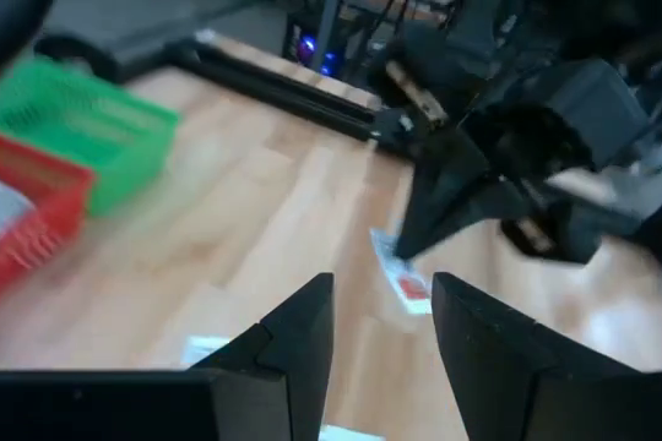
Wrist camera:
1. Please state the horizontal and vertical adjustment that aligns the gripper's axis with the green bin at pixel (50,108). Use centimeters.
left: 30.1 cm and up: 3.1 cm
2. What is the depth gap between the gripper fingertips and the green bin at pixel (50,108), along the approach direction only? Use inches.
approx. 11.8 in
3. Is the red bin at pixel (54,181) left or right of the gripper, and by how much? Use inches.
left: 8.9 in
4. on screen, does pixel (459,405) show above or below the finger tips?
below
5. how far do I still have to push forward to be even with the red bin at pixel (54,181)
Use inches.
approx. 7.1 in
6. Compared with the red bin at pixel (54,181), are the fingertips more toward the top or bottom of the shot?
bottom
